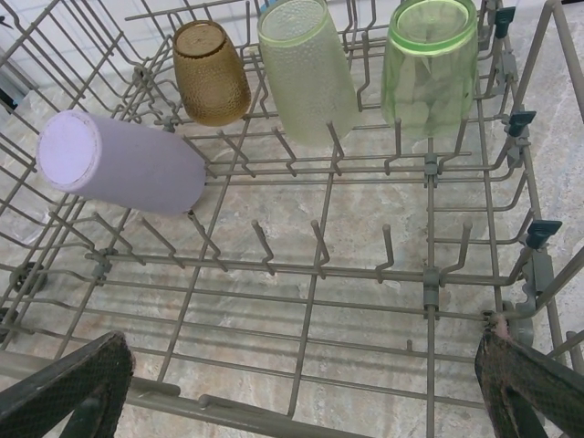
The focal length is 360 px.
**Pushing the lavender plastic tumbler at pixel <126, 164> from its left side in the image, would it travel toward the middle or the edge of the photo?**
The middle.

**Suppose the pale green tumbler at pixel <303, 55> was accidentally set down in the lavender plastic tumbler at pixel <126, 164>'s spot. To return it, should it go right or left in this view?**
Right.

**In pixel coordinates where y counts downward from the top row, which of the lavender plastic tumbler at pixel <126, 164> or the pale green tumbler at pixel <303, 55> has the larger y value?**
The lavender plastic tumbler.

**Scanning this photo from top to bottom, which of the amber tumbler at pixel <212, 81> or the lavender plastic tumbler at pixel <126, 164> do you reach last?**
The lavender plastic tumbler.

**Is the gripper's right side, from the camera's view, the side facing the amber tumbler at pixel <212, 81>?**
No.

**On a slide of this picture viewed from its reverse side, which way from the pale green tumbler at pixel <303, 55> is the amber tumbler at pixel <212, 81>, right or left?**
Right.

